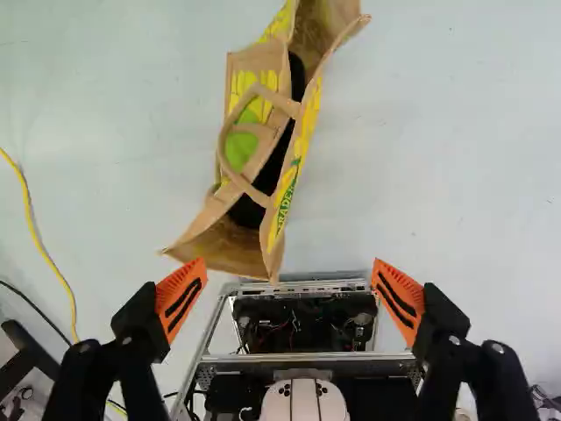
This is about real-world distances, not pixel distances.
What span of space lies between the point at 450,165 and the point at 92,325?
1515 millimetres

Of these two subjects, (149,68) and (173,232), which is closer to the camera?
(149,68)

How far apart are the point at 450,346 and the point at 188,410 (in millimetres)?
533

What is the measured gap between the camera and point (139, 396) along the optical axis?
0.269 feet

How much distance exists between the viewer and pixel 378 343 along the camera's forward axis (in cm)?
89.1

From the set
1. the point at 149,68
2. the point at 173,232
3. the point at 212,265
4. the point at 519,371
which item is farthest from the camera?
the point at 173,232

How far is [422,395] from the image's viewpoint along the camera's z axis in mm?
84

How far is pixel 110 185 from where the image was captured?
0.639m

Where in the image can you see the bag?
[291,184]

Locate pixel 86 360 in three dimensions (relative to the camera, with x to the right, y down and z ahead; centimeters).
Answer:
(-9.4, 6.6, 9.4)

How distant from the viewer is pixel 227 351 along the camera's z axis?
967 mm

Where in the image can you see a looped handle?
(223,156)

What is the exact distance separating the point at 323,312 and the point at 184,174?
604mm

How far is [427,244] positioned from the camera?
70.6 cm

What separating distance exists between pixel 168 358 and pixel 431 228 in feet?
4.162

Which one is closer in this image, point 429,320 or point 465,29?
point 429,320

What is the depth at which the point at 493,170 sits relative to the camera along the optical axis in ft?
1.954

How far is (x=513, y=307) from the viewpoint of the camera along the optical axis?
2.700ft

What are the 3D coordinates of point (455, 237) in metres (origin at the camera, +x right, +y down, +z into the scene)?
(0.554, 0.062, 0.695)
